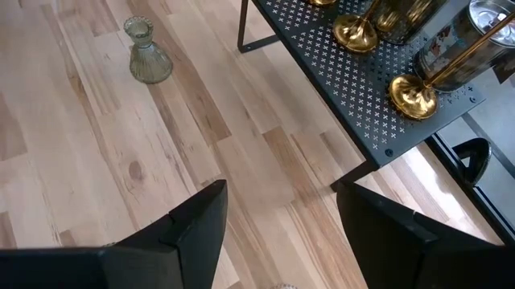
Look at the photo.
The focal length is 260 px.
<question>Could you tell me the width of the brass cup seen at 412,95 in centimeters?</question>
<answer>6.6 centimetres</answer>
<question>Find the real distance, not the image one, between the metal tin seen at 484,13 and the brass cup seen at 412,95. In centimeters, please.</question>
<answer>10.9 centimetres</answer>
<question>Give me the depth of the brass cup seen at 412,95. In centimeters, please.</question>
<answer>33.3 centimetres</answer>
